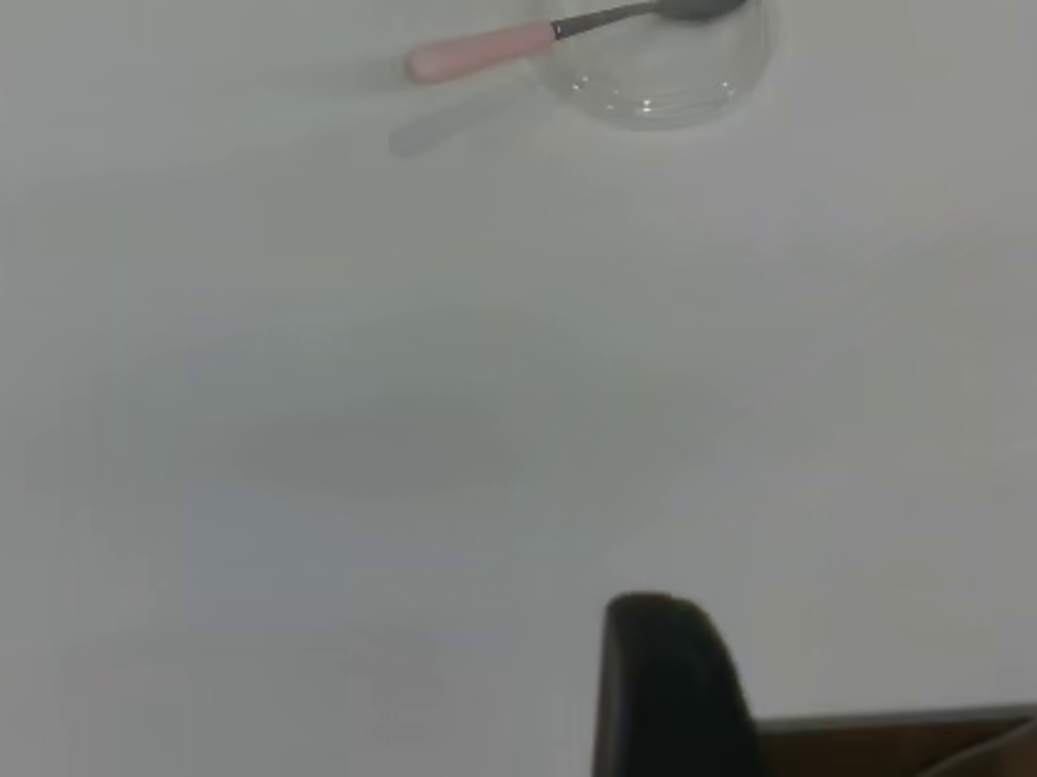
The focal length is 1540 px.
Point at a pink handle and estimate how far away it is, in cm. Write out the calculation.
Pixel: (440, 61)
Opposite edges: (407, 70), (553, 33)
Size in pixels = sqrt((553 - 407)**2 + (70 - 33)**2) = 151 px
True size ~ 5.5 cm
Depth = focal length * true size / size in pixels = 1540 * 5.5 / 151 = 56.1 cm
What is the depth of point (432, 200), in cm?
53.8
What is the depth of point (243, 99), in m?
0.558
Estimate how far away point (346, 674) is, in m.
0.469
